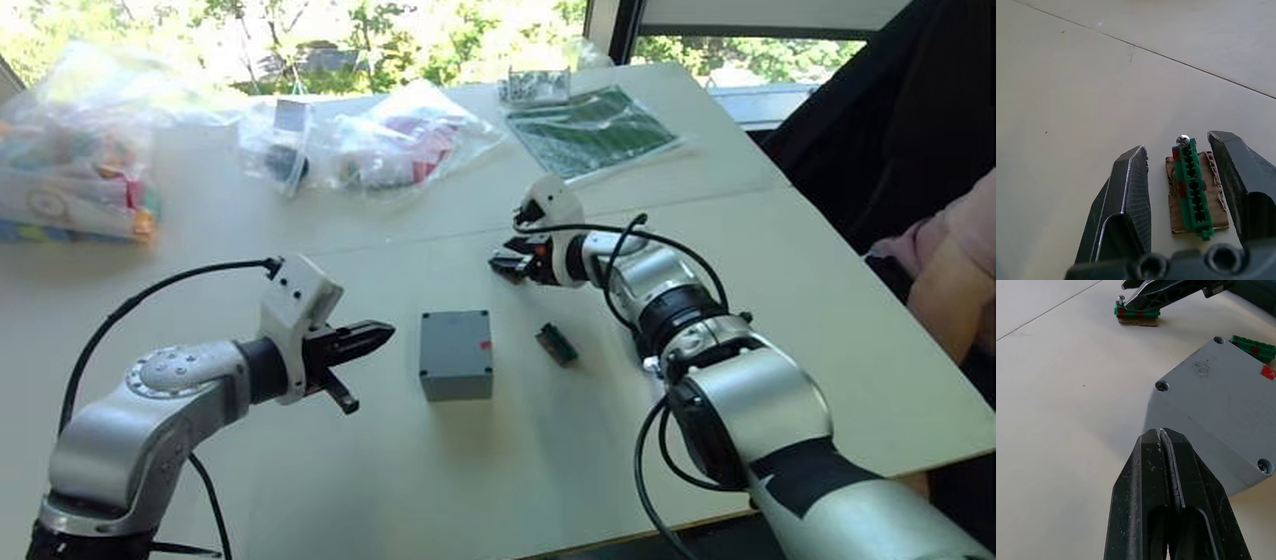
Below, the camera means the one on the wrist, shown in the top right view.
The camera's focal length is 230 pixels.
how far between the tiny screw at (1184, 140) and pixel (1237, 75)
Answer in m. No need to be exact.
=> About 0.06 meters
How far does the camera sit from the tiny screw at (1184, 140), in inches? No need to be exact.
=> About 4 inches
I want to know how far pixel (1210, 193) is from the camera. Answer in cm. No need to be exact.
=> About 11 centimeters
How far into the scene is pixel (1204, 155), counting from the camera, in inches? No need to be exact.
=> About 5 inches
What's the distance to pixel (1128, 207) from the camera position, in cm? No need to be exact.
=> About 7 centimeters
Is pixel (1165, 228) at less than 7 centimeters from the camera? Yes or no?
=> No
